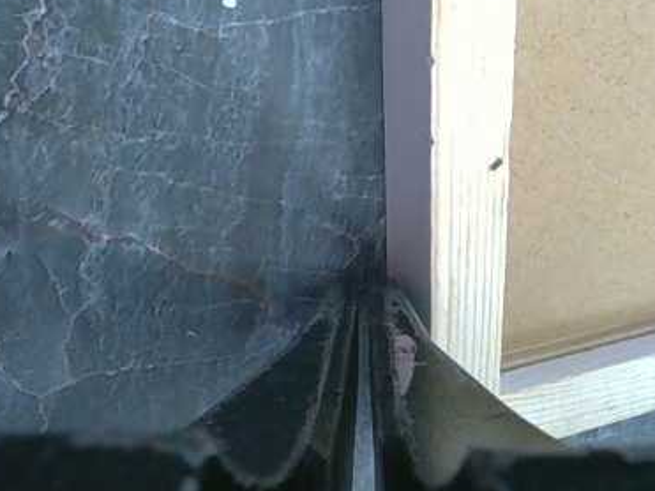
Tell me the distance between the camera and the point at (329, 242). Roughly is fine.
Answer: About 147 millimeters
Which lies at the greater depth: the point at (442, 48) or the point at (172, 301)?
Answer: The point at (172, 301)
The point at (585, 366) — depth? Roughly is fine.
Answer: About 158 millimeters
If I'm looking through this camera, how far away is the point at (106, 198)? Roughly is fine.
Answer: About 131 millimeters
What depth does the camera see the point at (166, 279) at? Roughly is fine.
Answer: About 140 millimeters
